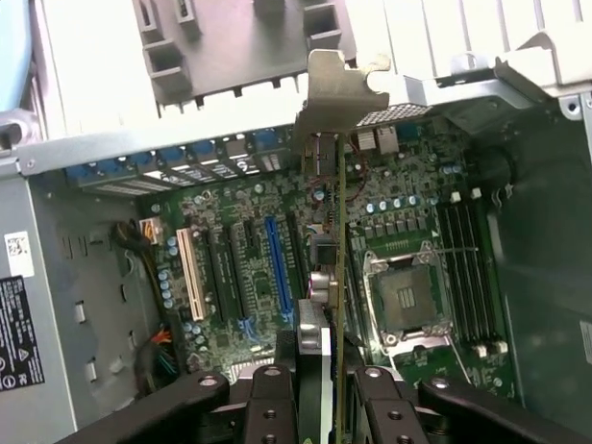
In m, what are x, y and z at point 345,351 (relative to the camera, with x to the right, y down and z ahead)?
(0.017, 0.044, 0.128)

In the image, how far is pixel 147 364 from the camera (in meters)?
0.299

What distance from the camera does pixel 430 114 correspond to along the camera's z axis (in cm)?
32.2

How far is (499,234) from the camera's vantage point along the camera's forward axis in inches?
14.04

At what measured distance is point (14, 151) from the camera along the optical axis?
21.8cm

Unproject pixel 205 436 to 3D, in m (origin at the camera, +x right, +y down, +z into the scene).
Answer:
(-0.022, 0.053, 0.093)

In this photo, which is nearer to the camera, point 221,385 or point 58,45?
point 221,385

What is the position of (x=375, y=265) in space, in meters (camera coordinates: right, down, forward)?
(0.076, 0.042, 0.362)

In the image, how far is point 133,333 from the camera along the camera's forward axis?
30.9cm

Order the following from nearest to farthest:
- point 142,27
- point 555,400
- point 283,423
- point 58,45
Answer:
point 283,423
point 555,400
point 142,27
point 58,45

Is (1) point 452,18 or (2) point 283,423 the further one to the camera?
(1) point 452,18

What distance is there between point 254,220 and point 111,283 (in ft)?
0.444

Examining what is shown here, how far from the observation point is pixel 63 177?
0.250 meters

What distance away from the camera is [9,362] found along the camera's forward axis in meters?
0.217

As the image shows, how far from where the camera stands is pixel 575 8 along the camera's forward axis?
0.392 meters

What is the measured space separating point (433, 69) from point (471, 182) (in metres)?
0.122

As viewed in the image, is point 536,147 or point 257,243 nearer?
point 536,147

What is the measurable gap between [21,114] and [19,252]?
0.316ft

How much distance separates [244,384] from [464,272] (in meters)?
0.313

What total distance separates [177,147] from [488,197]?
28.3 cm

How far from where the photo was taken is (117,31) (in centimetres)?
38.3

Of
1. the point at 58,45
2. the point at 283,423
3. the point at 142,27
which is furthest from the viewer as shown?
the point at 58,45

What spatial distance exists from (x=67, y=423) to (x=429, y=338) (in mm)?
295
